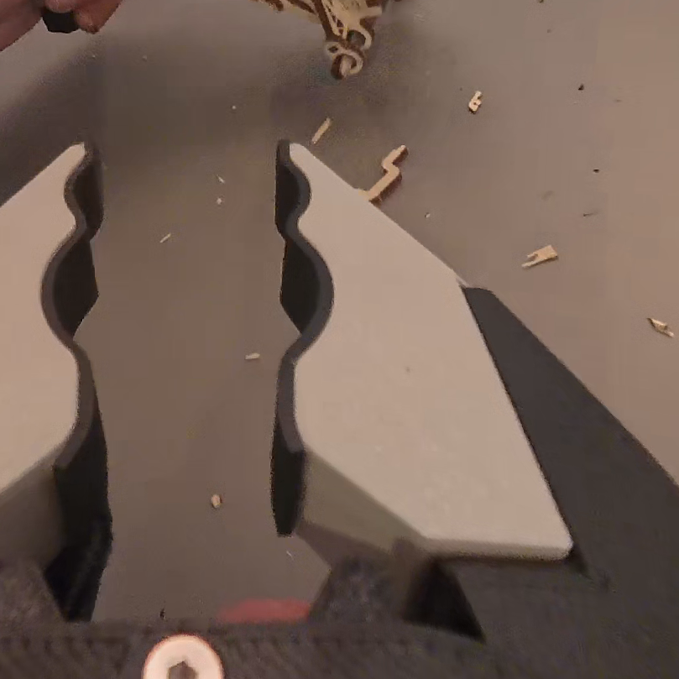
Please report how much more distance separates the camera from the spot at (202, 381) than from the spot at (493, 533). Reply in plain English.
From the camera, the spot at (202, 381) is more distant than the spot at (493, 533) by 15.3 centimetres.
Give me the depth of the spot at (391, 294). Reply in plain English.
The spot at (391, 294) appears at a camera distance of 9.6 centimetres.
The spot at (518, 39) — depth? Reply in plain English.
The depth of the spot at (518, 39) is 24.7 centimetres.
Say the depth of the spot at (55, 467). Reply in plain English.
Measured from the camera, the spot at (55, 467) is 6.8 centimetres away.
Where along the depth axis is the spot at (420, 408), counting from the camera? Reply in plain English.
The estimated depth of the spot at (420, 408) from the camera is 8.2 centimetres.
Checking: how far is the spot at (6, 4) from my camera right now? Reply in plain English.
In camera coordinates, the spot at (6, 4) has a depth of 27.3 centimetres.
